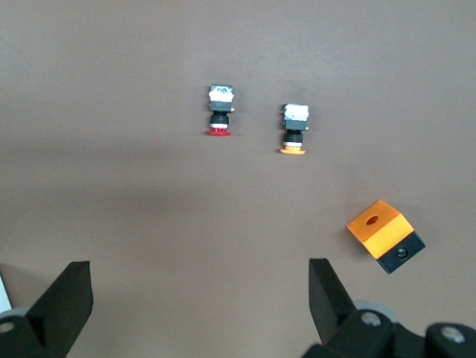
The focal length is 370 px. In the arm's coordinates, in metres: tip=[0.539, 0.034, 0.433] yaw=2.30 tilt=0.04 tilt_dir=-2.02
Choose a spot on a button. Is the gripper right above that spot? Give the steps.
Button: at (219, 107)
Where the gripper would land: (219, 145)
Gap right in the picture ~ 0.002 m
Gap up in the picture ~ 0.061 m
Picture right, in the arm's axes = (cos(yaw), sin(yaw)) = (cos(2.30), sin(2.30)) = (-0.666, 0.746)
Picture up, in the arm's axes = (-sin(yaw), cos(yaw)) = (-0.746, -0.666)
Move = gap right * picture right + gap up * picture up = 0.002 * (-0.666, 0.746) + 0.061 * (-0.746, -0.666) = (-0.047, -0.039) m
Goal = tip + move = (0.539, 0.034) + (-0.047, -0.039) = (0.492, -0.005) m
Distance to move = sqrt((-0.047)**2 + (-0.039)**2) = 0.061 m
Lined up (within 0.02 m)? 0.061 >= 0.02, so no
